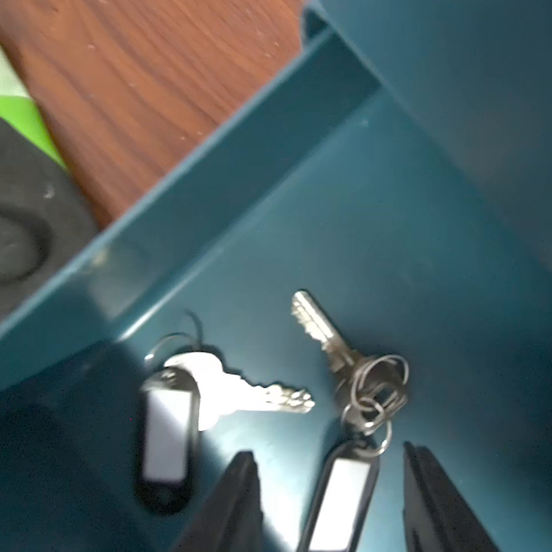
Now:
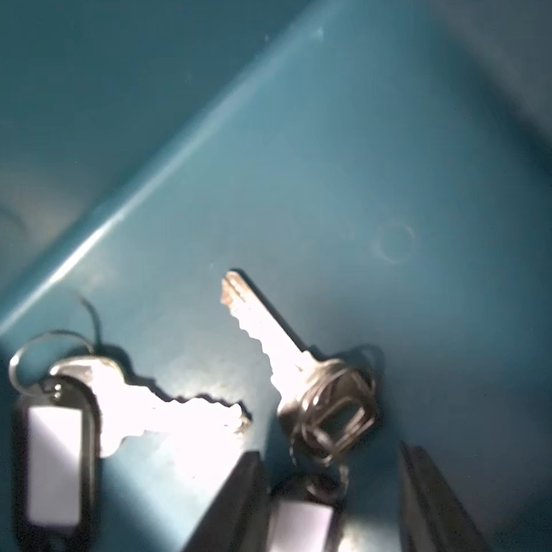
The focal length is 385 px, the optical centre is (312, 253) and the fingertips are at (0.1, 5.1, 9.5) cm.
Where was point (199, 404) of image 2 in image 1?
[275, 389]
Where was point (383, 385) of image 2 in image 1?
[410, 374]
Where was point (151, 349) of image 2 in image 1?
[239, 347]
